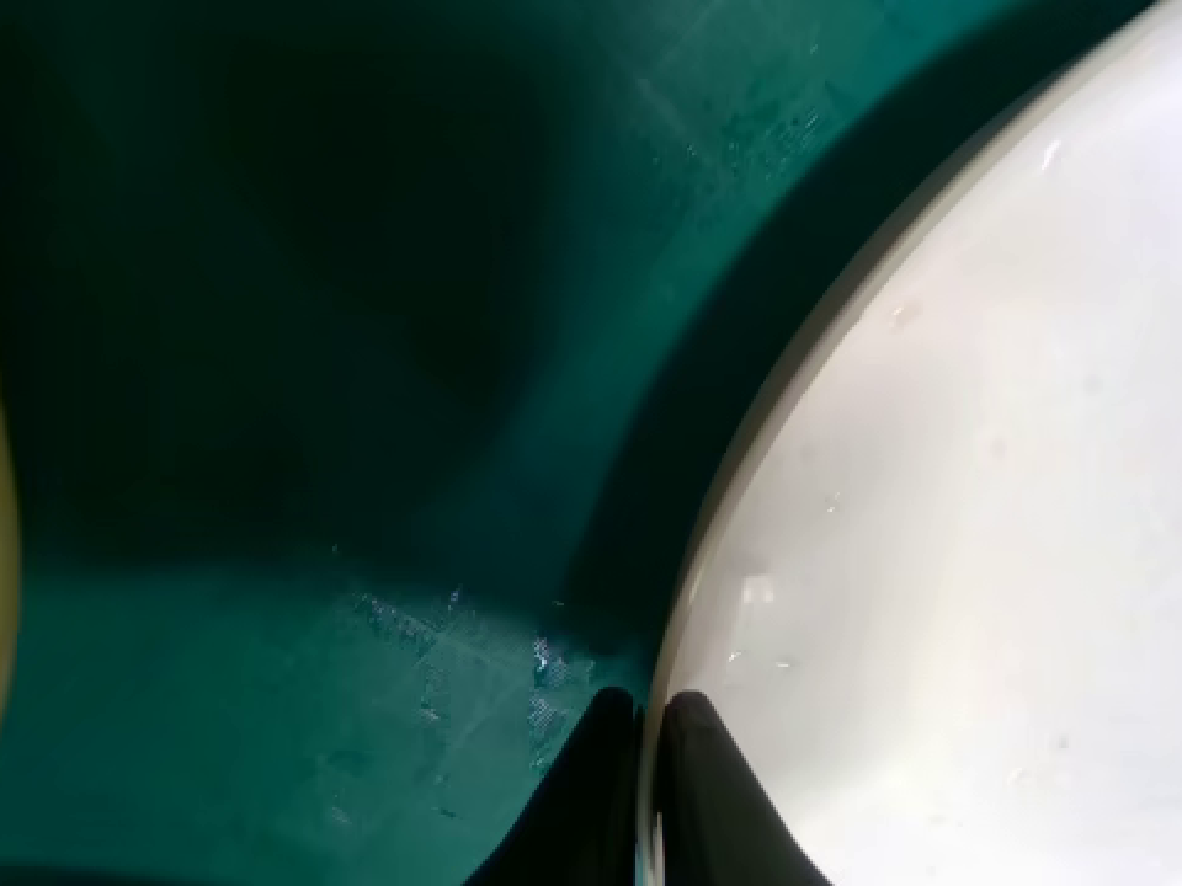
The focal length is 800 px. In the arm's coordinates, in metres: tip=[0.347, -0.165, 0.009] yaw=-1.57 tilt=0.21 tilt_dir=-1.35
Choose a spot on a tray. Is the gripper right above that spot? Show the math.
Tray: pixel (353, 370)
Going straight down, the gripper lands at: (624, 656)
Offset right in the picture ~ -0.030 m
Offset up in the picture ~ 0.042 m
Picture right, in the arm's axes = (cos(yaw), sin(yaw)) = (cos(-1.57), sin(-1.57)) = (0.001, -1.000)
Picture up, in the arm's axes = (-sin(yaw), cos(yaw)) = (1.000, 0.001)
Move = offset right * picture right + offset up * picture up = -0.030 * (0.001, -1.000) + 0.042 * (1.000, 0.001) = (0.042, 0.030) m
Target = tip + move = (0.347, -0.165) + (0.042, 0.030) = (0.389, -0.135) m
Distance to move = sqrt(0.042**2 + 0.030**2) = 0.052 m
Lined up (within 0.02 m)? 0.052 >= 0.02, so no
